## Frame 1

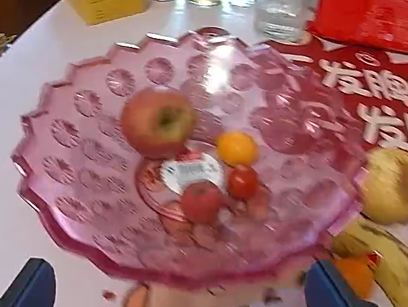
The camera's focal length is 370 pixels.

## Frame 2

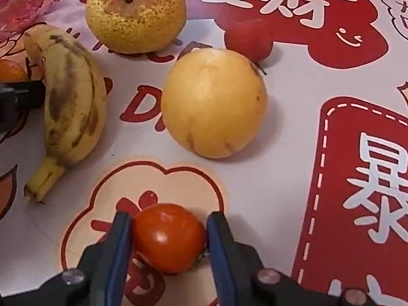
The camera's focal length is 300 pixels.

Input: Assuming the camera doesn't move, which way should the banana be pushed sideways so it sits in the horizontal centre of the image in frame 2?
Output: right
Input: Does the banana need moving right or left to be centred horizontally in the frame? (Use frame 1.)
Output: left
